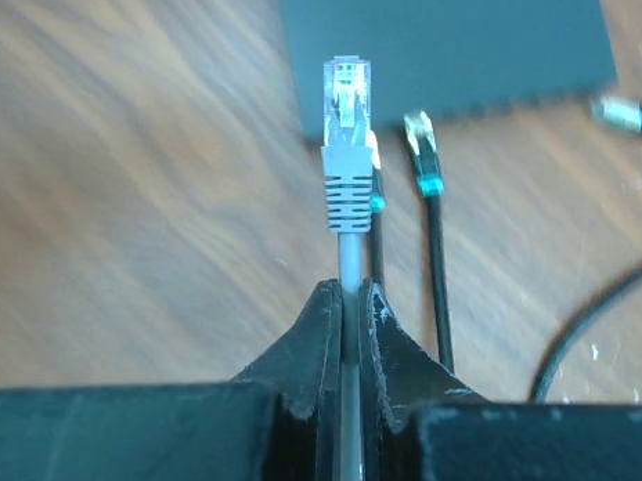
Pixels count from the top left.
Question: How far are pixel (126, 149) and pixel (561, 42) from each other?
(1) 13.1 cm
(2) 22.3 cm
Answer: 2

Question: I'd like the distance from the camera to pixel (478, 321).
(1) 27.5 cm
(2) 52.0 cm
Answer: 1

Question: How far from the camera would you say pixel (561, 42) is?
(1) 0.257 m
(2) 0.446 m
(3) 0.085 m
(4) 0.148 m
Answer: 1

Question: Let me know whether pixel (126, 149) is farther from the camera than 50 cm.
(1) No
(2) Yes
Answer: 1

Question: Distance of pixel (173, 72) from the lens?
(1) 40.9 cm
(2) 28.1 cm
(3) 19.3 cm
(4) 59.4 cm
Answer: 2

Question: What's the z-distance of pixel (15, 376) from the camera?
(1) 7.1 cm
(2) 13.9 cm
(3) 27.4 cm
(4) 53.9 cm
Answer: 3

